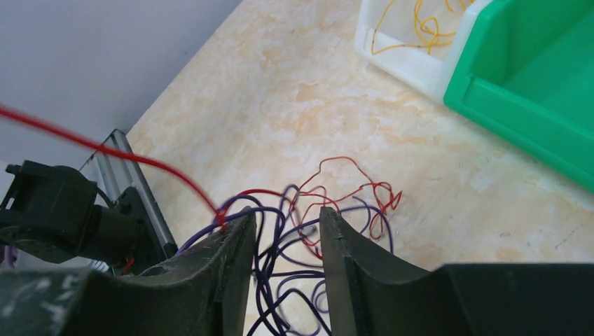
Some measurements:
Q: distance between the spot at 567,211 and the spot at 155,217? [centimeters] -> 42.3 centimeters
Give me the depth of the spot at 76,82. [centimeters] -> 53.8 centimeters
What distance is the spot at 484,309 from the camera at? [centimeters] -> 3.1 centimeters
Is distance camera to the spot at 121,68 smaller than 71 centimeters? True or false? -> true
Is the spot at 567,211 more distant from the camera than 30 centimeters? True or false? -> false
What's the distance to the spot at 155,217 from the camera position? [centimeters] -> 40.6 centimeters
